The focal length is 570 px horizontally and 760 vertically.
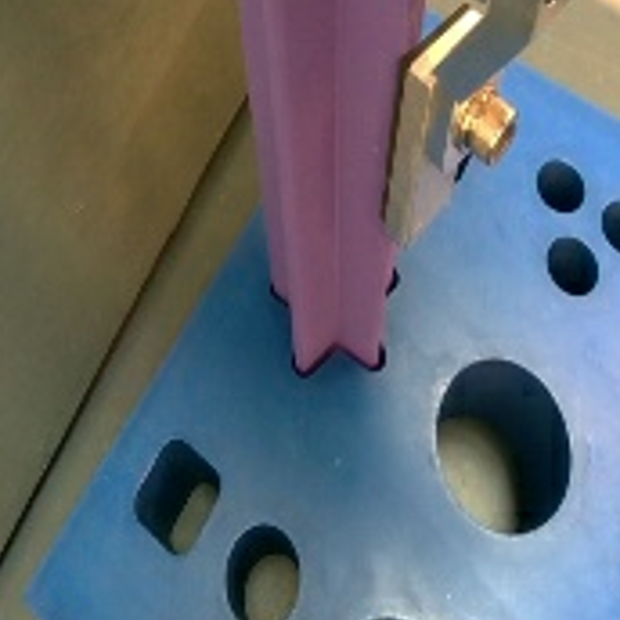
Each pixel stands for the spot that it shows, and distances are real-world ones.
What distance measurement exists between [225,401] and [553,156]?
146mm

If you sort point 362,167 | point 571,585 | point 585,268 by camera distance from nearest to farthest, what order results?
1. point 362,167
2. point 571,585
3. point 585,268

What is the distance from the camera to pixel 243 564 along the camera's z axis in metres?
0.186

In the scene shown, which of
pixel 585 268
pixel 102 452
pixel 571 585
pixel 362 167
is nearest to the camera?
pixel 362 167

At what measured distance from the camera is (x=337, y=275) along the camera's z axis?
174 millimetres

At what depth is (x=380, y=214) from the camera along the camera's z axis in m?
0.146

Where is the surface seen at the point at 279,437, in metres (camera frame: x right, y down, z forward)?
(-0.010, 0.031, 0.188)

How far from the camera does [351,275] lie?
0.169 meters

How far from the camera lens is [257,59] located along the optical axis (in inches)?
5.22

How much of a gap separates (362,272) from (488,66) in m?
0.070

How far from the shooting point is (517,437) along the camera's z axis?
0.213 meters

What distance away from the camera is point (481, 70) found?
0.103 meters

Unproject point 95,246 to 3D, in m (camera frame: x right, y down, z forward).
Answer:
(-0.091, -0.020, 0.237)

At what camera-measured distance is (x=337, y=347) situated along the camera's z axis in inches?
7.77

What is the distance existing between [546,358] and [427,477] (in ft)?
0.174

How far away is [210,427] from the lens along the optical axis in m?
0.190

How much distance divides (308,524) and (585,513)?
8.5 centimetres

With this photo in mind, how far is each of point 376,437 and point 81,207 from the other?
5.53 inches

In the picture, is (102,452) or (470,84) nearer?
(470,84)

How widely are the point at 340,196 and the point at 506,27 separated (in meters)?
0.062

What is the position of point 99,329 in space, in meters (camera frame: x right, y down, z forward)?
(-0.090, 0.006, 0.241)

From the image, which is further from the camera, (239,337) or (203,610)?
(239,337)

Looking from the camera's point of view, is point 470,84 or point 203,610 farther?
point 203,610
